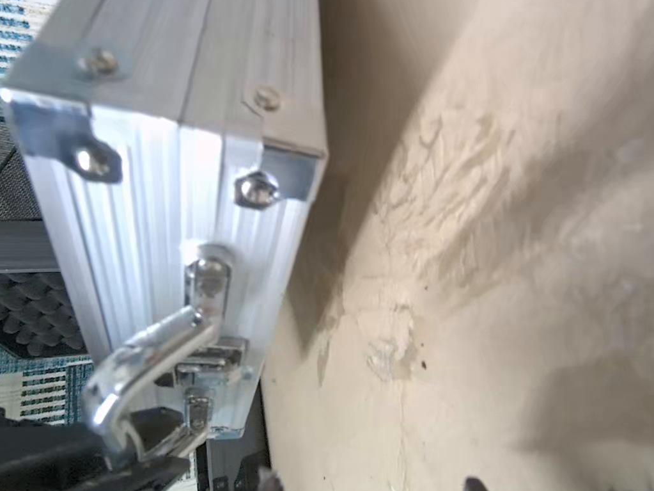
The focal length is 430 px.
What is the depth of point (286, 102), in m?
0.10
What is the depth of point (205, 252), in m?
0.12
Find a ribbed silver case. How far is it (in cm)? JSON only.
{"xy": [162, 91], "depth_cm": 9.5}
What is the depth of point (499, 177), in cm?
11.2
